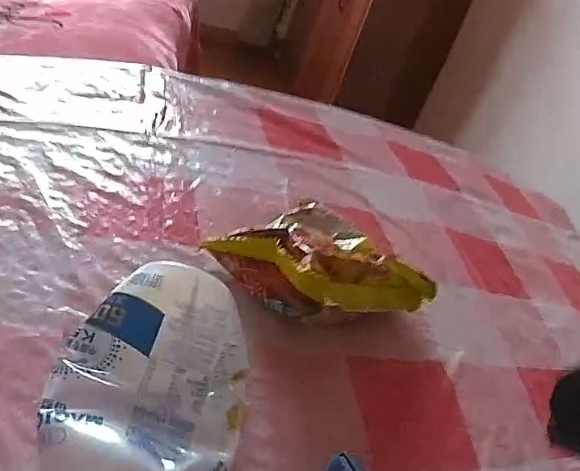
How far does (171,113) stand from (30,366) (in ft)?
0.698

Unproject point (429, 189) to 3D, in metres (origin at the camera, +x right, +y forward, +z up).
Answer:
(0.107, 0.369, 0.037)

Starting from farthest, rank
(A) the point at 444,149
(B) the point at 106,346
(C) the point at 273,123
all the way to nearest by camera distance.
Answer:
(A) the point at 444,149 → (C) the point at 273,123 → (B) the point at 106,346

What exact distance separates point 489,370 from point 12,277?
0.227 m

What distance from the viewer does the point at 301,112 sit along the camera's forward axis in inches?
15.37

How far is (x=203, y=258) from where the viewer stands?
21.6 cm

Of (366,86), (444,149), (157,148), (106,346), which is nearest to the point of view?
(106,346)

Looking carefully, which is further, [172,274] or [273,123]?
[273,123]

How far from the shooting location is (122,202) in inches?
8.97

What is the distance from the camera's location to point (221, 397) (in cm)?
14.2

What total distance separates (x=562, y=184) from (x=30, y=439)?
111.7 centimetres

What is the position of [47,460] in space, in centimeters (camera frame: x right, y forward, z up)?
(-6.2, 10.8, -5.8)

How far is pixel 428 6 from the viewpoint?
139.2cm

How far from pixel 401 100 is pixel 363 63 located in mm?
182

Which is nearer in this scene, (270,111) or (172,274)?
(172,274)

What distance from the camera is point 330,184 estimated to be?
314mm

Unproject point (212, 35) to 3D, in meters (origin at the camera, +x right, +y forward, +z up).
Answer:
(-0.329, 2.356, 1.021)

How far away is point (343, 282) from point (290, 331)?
0.111ft

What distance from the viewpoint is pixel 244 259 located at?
20.0 centimetres

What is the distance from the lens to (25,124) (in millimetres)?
257

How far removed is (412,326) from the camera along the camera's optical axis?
0.235m

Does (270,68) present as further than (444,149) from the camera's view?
Yes

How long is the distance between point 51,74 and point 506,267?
0.344 metres
